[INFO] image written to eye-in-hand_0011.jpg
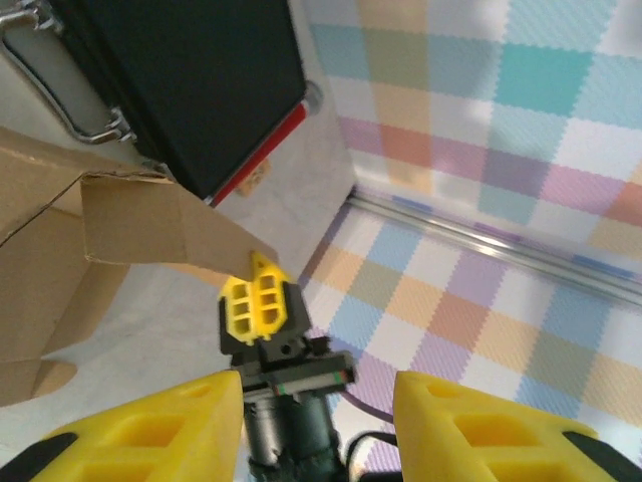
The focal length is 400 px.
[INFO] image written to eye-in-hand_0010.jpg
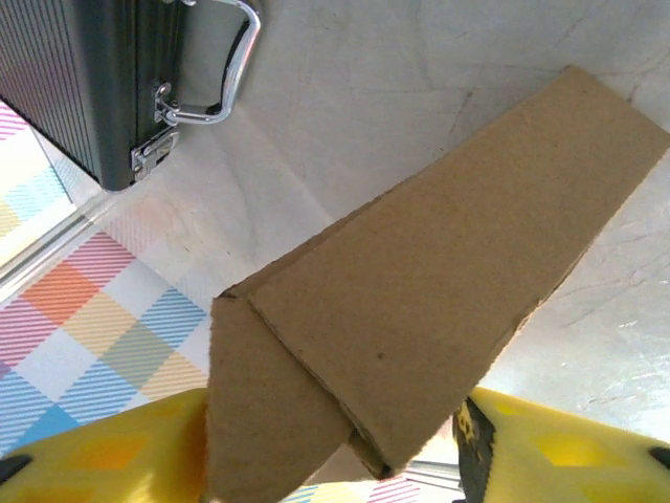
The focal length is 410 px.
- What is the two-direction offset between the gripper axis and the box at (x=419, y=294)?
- Right: 1.8cm, up: 2.5cm.
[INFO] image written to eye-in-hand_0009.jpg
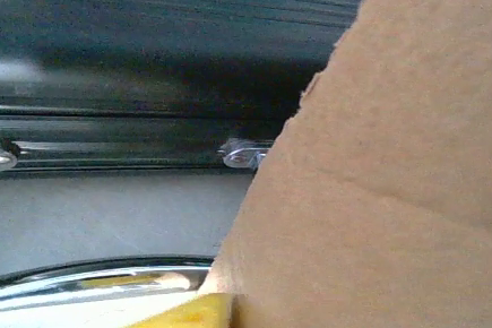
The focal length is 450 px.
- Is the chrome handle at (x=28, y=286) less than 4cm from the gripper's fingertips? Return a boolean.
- False
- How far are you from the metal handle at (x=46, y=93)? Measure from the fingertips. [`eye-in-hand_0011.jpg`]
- 31.8cm.
